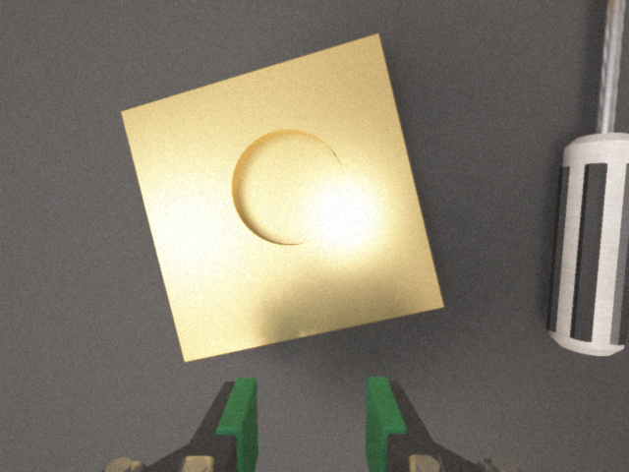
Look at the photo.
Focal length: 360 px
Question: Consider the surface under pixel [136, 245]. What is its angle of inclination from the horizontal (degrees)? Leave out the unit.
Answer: 0

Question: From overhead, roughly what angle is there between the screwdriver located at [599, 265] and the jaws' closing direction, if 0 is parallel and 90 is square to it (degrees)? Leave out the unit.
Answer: 87

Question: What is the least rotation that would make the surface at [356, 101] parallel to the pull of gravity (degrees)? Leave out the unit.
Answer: 90

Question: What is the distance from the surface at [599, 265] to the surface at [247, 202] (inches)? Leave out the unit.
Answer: 5

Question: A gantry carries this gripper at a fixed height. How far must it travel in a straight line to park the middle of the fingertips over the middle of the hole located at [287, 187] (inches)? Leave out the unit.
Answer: 3

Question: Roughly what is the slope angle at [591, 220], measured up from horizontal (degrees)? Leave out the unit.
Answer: 37

